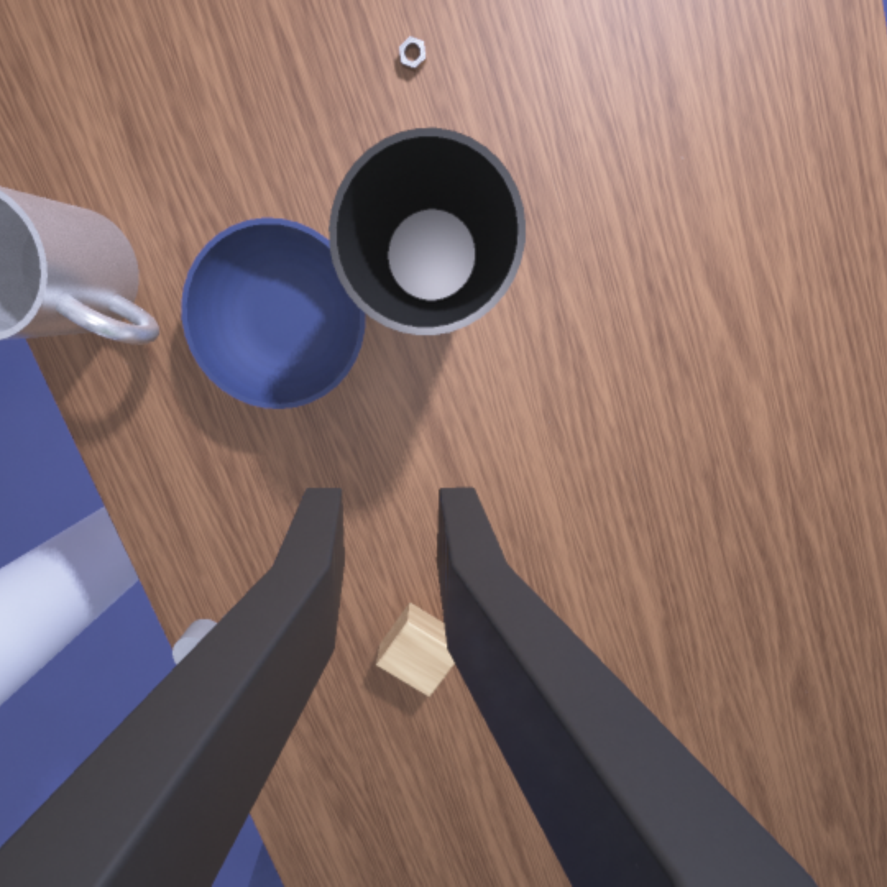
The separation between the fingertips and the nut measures 11.6 in.
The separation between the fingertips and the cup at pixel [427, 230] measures 9.9 in.
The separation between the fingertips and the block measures 10.7 in.
